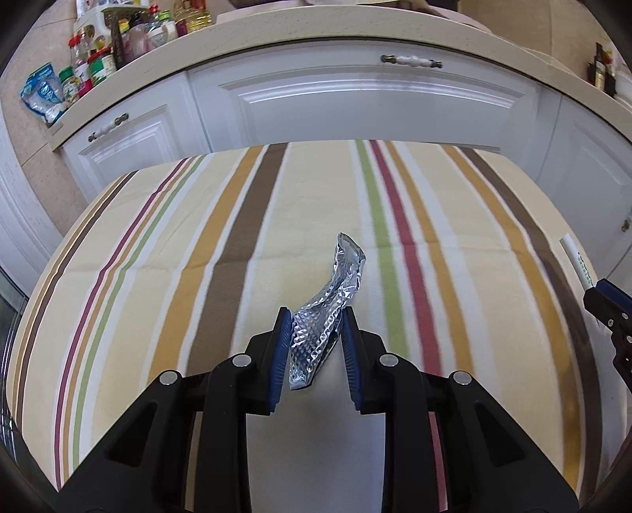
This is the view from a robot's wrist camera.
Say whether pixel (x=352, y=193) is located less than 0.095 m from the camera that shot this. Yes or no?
No
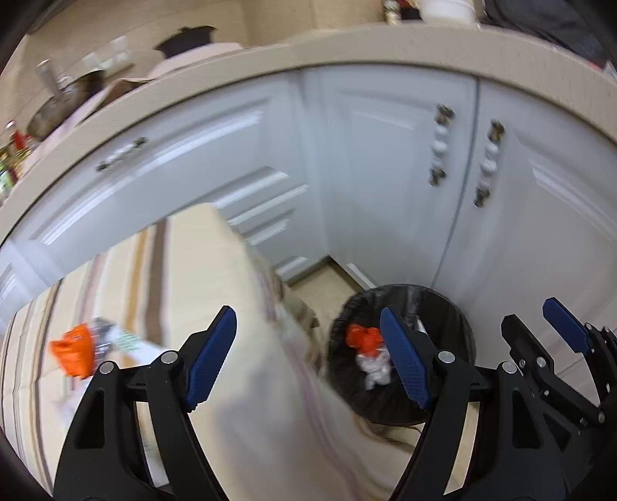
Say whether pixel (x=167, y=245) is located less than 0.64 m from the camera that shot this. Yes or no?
Yes
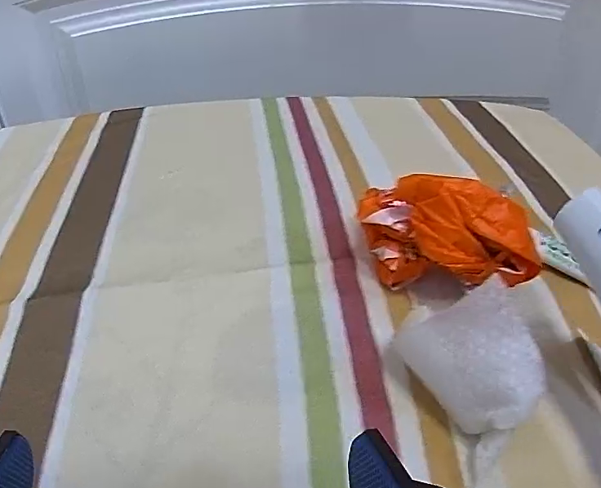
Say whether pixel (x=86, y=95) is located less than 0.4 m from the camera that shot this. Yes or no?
No
